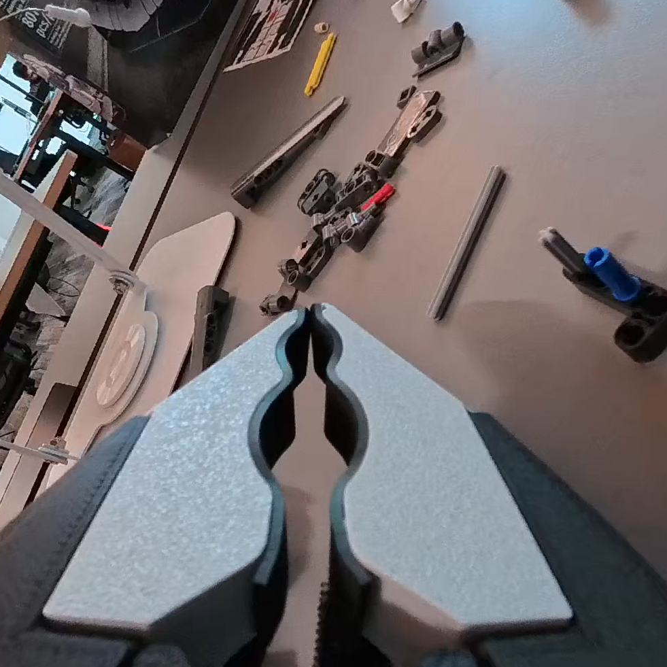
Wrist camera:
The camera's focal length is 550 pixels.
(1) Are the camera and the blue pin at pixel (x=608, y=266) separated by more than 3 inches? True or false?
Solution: true
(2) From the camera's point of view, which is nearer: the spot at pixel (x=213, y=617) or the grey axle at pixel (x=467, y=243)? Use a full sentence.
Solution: In the depth comparison of the spot at pixel (x=213, y=617) and the grey axle at pixel (x=467, y=243), the closer one is the spot at pixel (x=213, y=617).
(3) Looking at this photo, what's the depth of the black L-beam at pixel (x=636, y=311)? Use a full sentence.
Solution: Seen from the camera, the black L-beam at pixel (x=636, y=311) lies at a depth of 0.126 metres.
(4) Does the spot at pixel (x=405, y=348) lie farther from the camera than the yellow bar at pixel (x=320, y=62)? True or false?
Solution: false
